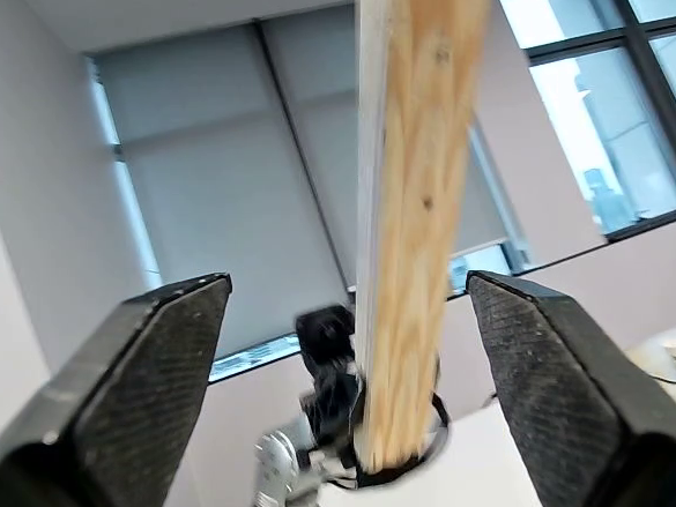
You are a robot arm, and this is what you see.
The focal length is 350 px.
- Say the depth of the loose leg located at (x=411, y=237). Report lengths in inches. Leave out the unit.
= 4.9
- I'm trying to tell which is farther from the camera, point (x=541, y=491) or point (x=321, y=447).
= point (x=321, y=447)
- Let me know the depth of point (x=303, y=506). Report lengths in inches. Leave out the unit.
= 11.6
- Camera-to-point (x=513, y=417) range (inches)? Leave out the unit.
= 2.9
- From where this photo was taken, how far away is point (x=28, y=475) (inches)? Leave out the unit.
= 1.8
